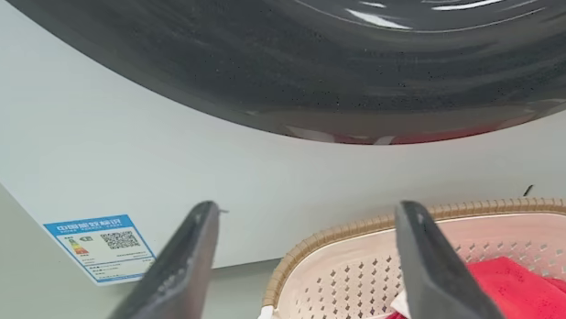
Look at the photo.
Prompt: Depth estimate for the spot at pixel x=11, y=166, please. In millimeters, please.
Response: about 311 mm

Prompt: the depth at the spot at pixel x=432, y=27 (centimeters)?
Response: about 23.8 cm

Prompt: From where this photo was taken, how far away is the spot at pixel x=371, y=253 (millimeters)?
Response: about 343 mm

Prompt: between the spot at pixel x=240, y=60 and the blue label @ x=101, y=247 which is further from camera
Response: the blue label @ x=101, y=247

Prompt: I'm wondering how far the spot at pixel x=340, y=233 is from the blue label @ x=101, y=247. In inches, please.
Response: about 8.7 in

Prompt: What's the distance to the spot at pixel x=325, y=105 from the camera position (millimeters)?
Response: about 252 mm

